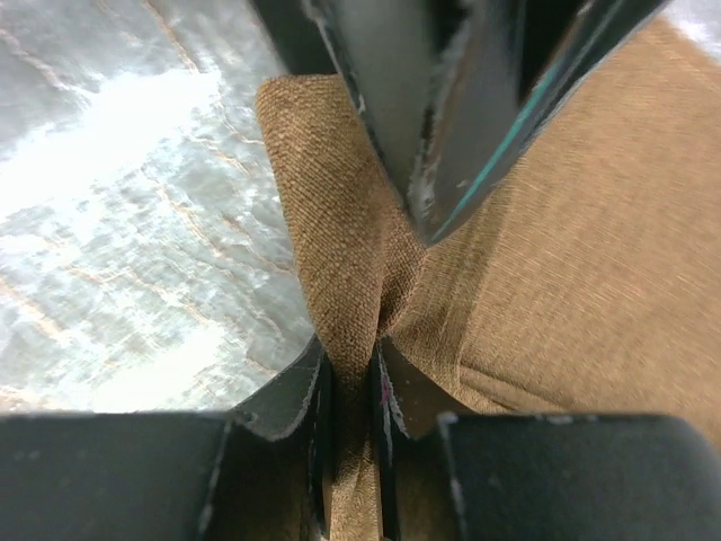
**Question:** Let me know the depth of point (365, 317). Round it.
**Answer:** It's 4 in away.

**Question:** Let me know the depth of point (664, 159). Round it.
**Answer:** It's 7 in away.

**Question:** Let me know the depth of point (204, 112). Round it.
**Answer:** It's 6 in away.

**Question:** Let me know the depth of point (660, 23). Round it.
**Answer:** It's 6 in away.

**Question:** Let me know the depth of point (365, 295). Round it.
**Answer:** It's 4 in away.

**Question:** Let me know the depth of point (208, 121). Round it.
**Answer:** It's 6 in away.

